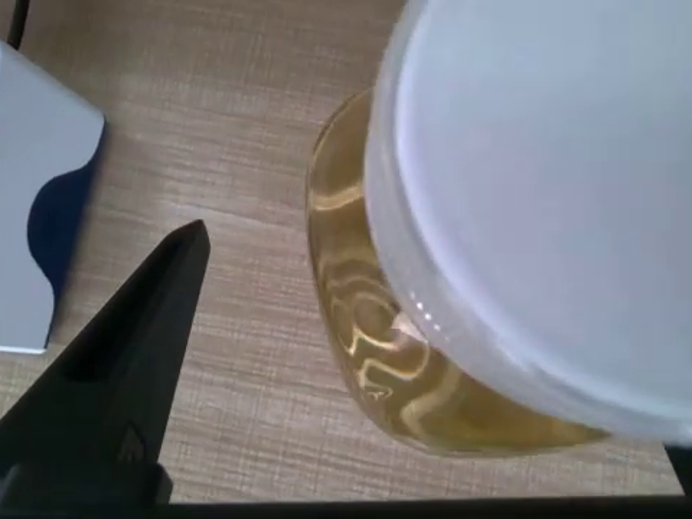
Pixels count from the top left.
Input: Has the point at (539, 489) got more than 4 inches of space between it and the camera? (Y/N)
Output: Y.
Input: What's the camera-distance offset of the point at (202, 118) beyond the point at (103, 466)? Roughly is fine.
Output: 6 inches.
Input: The point at (229, 302) vs the point at (166, 274): is the first one nearer the camera? (Y/N)
Output: N.
Input: If you stretched a string from the point at (123, 251) straight to the point at (166, 274), how long would it be? Roughly is fine.
Output: 5 inches.
Input: Distance of the point at (123, 251) from the lens? Roughly is fine.
Output: 9 inches.
Input: Where along the depth axis is the point at (82, 221), counting from the camera? Roughly is fine.
Output: 9 inches.
Input: Kindly provide the distance between the point at (229, 302) and the point at (539, 489). Roughly is fine.
Output: 6 inches.
Input: Estimate the true distance between the point at (202, 118) and the point at (103, 466). Roughly is fine.
Output: 8 inches.
